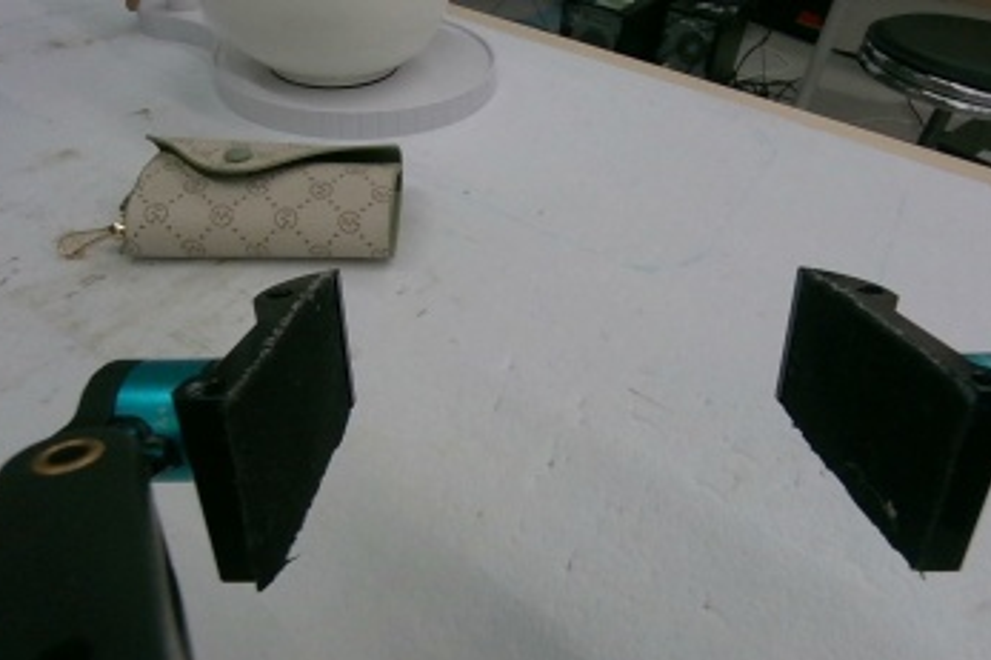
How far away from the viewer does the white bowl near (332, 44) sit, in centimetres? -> 30.5 cm.
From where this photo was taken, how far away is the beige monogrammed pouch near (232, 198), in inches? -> 9.3 in.
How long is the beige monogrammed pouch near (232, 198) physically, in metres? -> 0.100 m.
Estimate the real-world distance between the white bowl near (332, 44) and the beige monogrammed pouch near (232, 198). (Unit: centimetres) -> 11.6 cm.
